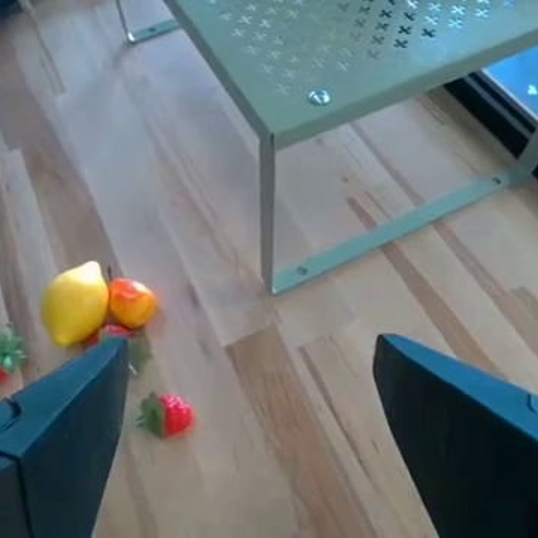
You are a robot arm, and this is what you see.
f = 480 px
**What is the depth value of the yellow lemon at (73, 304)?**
Looks like 31.0 cm.

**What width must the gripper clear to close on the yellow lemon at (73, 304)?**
Looks like 4.5 cm.

